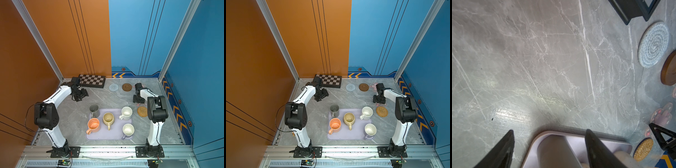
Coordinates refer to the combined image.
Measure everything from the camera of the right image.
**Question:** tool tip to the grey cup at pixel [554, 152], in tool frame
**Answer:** 1 cm right / 12 cm down / 5 cm forward

